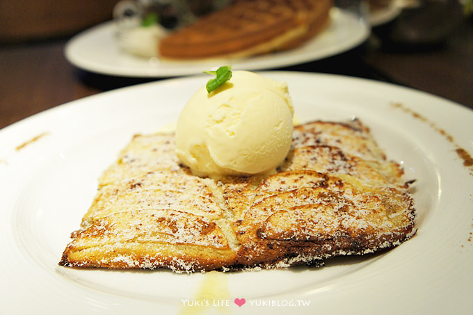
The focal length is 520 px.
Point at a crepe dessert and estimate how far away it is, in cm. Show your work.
Location: (243, 199)
Opposite edges: (87, 211), (410, 183)
Apparent size = √((410 − 87)² + (211 − 183)²) = 324 px
Actual size ≈ 14.2 cm
Distance from the camera = focal length × actual size ÷ apparent size = 520 × 14.2 ÷ 324 = 22.8 cm
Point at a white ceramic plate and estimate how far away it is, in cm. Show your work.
Location: (127, 65)
Opposite edges: (69, 60), (367, 35)
Apparent size = √((367 − 69)² + (60 − 35)²) = 299 px
Actual size ≈ 27.3 cm
Distance from the camera = focal length × actual size ÷ apparent size = 520 × 27.3 ÷ 299 = 47.5 cm
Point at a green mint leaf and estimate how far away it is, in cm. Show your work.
Location: (219, 77)
Opposite edges: (206, 88), (231, 66)
Apparent size = √((231 − 206)² + (88 − 66)²) = 33 px
Actual size ≈ 1.6 cm
Distance from the camera = focal length × actual size ÷ apparent size = 520 × 1.6 ÷ 33 = 25.2 cm
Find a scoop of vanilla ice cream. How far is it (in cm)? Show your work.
Location: (236, 126)
Opposite edges: (177, 151), (291, 103)
Apparent size = √((291 − 177)² + (151 − 103)²) = 124 px
Actual size ≈ 5.9 cm
Distance from the camera = focal length × actual size ÷ apparent size = 520 × 5.9 ÷ 124 = 24.7 cm
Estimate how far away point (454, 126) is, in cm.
25.9
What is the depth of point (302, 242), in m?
0.210
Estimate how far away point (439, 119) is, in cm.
27.0
